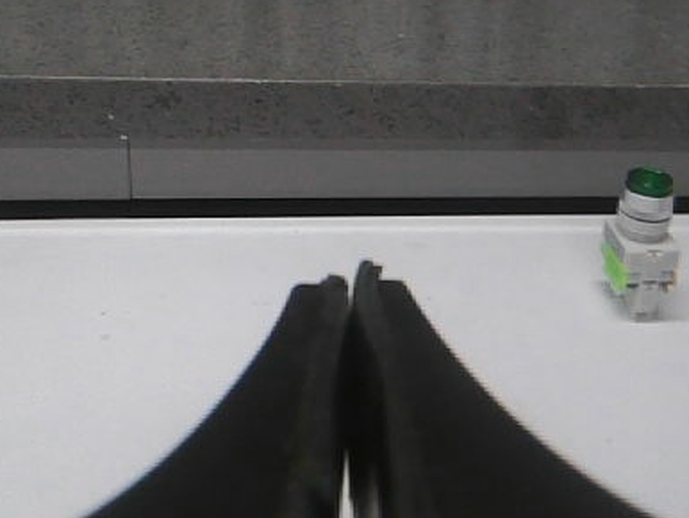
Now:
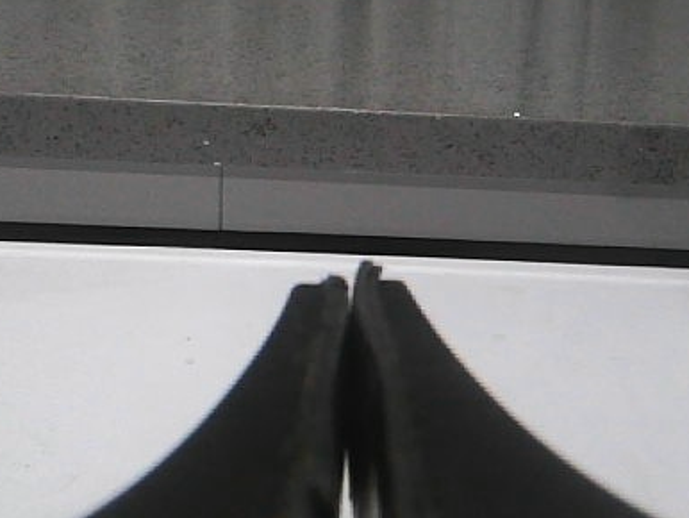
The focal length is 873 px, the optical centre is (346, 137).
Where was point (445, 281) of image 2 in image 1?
[353, 239]
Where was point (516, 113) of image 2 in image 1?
[414, 76]
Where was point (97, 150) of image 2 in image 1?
out of view
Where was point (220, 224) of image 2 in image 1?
[131, 193]
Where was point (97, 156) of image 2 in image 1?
[0, 134]
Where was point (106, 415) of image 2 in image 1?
[24, 396]
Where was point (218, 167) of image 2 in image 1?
[124, 140]
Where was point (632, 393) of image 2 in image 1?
[520, 340]
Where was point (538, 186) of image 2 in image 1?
[436, 145]
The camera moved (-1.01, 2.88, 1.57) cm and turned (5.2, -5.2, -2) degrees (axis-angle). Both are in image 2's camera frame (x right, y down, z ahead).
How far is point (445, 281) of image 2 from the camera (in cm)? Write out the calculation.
Same point in image 1: (353, 239)
Lens distortion: small
Corrected for the turn = (353, 239) rotated by (-5.2, 5.2, 2) degrees = (428, 323)
Parallax in y = 323 − 281 = 42 px
Pixels from centre = 323 − 137 = 186 px
Depth = (focal length × move down − pixels from centre × move ahead) / parallax = (873 × 2.88 − 186 × 1.57) / 42 = (2514.24 − 292.02) / 42 = 2222.22 / 42 = 52.9 cm
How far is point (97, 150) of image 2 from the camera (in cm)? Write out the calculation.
Same point in image 1: out of view, so can't triangulate
Depth ≈ 51.5 cm
